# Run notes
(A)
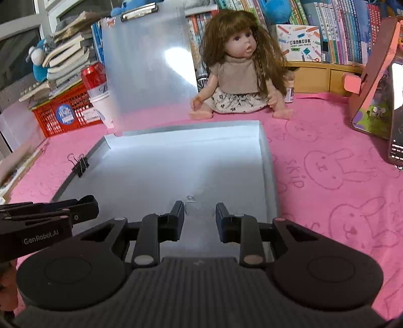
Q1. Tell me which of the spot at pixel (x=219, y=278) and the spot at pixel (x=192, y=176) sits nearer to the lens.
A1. The spot at pixel (x=219, y=278)

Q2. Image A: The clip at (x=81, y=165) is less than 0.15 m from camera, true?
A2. No

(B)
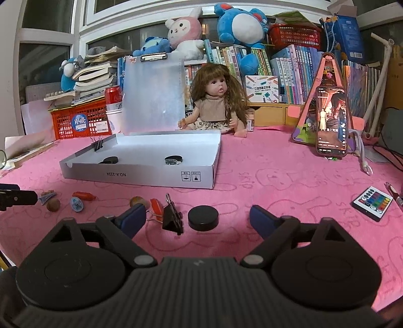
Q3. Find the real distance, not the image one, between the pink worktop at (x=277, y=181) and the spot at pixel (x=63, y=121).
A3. Around 0.892 m

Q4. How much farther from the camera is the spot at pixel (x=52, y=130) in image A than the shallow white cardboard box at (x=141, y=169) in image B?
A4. 0.304 m

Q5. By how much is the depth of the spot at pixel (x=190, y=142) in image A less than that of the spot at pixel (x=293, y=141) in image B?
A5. 0.164 m

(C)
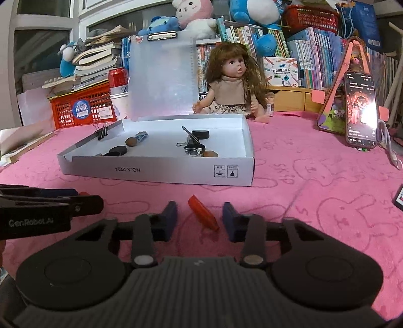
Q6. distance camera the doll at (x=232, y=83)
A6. Around 0.485 m

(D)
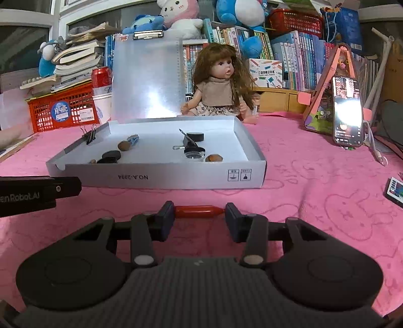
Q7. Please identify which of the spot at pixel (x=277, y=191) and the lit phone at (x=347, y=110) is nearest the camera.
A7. The spot at pixel (x=277, y=191)

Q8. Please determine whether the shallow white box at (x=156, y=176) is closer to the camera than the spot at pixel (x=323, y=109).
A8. Yes

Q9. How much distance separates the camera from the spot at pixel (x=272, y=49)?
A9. Around 0.562 m

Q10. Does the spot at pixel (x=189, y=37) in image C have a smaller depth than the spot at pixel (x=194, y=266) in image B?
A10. No

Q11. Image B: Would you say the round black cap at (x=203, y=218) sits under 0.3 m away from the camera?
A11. Yes

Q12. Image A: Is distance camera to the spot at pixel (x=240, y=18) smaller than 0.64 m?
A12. Yes

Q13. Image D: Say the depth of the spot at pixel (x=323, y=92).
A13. Around 0.377 m

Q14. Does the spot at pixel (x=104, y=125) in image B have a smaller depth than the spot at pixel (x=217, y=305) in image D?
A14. No

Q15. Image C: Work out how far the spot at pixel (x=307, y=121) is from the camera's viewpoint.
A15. Around 0.485 m

